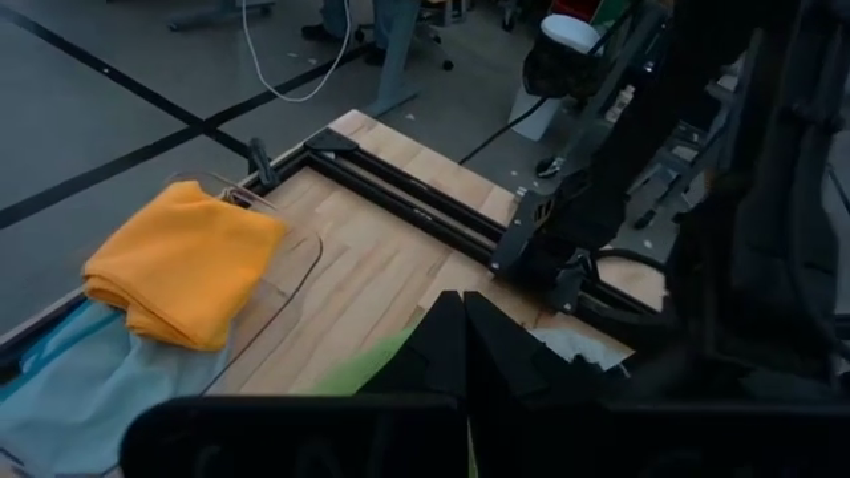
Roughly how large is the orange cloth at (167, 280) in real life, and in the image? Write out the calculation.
Real span: about 13.4 cm
Edges: (139, 333), (213, 196)
Apparent span = sqrt((213 - 139)^2 + (333 - 196)^2) = 156 px
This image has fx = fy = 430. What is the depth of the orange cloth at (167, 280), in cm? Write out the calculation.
Depth = focal length * real span / apparent span = 430 * 13.4 / 156 = 36.9 cm
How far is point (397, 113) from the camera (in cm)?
260.9
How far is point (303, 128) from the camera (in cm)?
225.3
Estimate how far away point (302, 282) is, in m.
0.498
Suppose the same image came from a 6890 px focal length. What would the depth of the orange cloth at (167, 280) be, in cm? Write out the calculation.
Depth = focal length * real span / apparent span = 6890 * 13.4 / 156 = 591.8 cm
